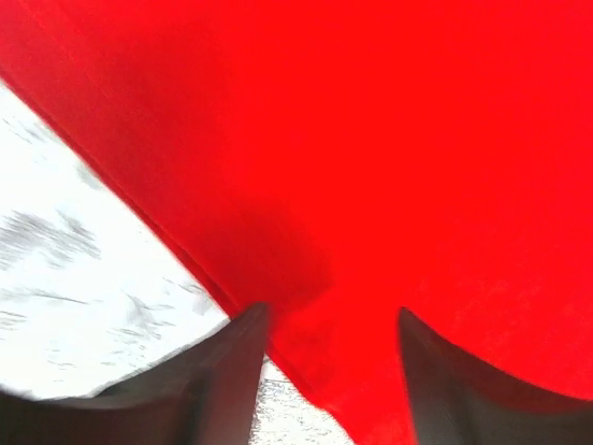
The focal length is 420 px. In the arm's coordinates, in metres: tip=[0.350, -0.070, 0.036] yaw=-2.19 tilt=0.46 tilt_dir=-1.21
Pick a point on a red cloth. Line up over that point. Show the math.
Red cloth: at (466, 161)
Spot straight below the gripper: (315, 282)
Error right in the image ≈ 0.060 m
Error up in the image ≈ 0.044 m
Image right, in the arm's axes = (cos(yaw), sin(yaw)) = (cos(-2.19), sin(-2.19)) = (-0.580, -0.814)
Image up, in the arm's axes = (-sin(yaw), cos(yaw)) = (0.814, -0.580)
Move = error right * image right + error up * image up = 0.060 * (-0.580, -0.814) + 0.044 * (0.814, -0.580) = (0.001, -0.074) m
Goal = tip + move = (0.350, -0.070) + (0.001, -0.074) = (0.351, -0.144) m
Length of the move = sqrt(0.001^2 + (-0.074)^2) = 0.074 m
Lined up already (within 0.02 m)? 0.074 >= 0.02, so no
